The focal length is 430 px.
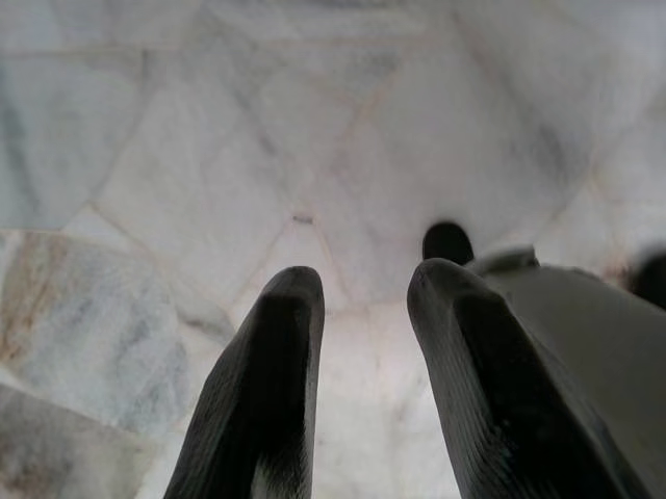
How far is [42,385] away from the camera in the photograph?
31.50 inches

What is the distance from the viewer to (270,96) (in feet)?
2.144

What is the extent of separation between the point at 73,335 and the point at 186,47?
0.546 metres

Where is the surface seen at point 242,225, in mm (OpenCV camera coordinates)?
(-153, -40, 684)

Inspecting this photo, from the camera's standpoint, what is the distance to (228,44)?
66.1 cm

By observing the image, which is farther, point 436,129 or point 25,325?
point 25,325

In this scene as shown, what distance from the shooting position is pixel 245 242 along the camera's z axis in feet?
2.252

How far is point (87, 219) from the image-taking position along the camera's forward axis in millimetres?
747

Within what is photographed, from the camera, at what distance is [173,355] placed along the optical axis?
2.400 ft

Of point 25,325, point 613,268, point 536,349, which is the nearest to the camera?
point 536,349

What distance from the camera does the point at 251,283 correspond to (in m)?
0.691

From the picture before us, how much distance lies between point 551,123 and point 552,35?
4.63 inches

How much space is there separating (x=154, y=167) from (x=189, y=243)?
0.142 metres

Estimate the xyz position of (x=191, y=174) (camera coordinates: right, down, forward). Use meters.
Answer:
(-0.239, -0.124, 0.695)

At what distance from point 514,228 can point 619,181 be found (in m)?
0.150

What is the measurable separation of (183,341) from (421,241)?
433 millimetres

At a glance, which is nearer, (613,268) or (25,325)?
(613,268)

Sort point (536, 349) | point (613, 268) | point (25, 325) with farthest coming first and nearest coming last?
point (25, 325) > point (613, 268) > point (536, 349)

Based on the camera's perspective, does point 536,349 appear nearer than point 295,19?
Yes

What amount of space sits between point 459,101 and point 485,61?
0.063 meters

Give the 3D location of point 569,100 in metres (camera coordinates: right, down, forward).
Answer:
(0.319, -0.206, 0.583)

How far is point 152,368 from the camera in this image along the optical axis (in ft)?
2.437

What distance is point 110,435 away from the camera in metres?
0.779
